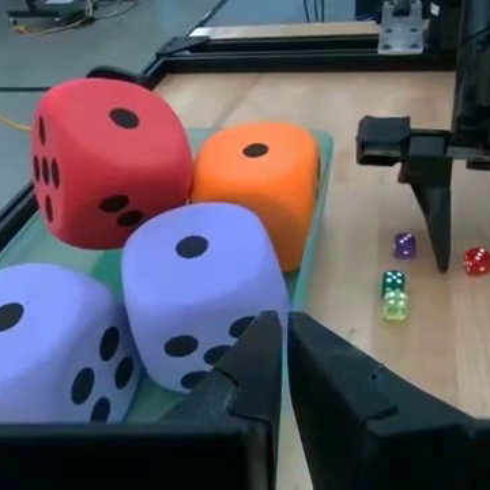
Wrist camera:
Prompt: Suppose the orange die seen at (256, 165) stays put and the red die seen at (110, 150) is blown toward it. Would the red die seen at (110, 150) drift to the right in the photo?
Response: yes

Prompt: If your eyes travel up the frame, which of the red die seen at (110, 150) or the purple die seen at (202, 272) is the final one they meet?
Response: the red die

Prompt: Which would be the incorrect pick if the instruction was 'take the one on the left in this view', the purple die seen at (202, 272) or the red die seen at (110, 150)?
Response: the purple die

